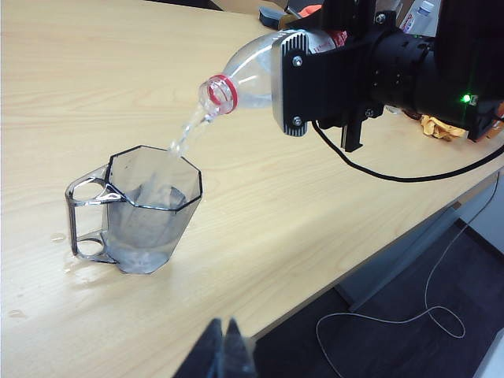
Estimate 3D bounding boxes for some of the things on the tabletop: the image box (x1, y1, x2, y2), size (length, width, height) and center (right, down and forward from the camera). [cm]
transparent gray pitcher: [65, 146, 202, 273]; [10.0, 7.4, 10.3]; [-11.0, 2.3, 33.1] cm

